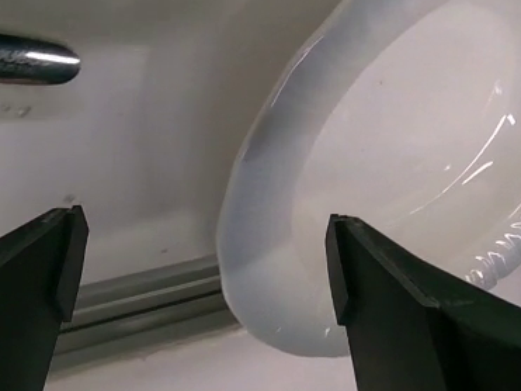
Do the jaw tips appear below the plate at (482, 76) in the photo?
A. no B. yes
B. yes
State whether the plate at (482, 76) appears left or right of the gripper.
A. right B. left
A. right
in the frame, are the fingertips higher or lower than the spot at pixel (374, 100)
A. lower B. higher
A. lower
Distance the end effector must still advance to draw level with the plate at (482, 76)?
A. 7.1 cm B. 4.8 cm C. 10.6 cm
C. 10.6 cm
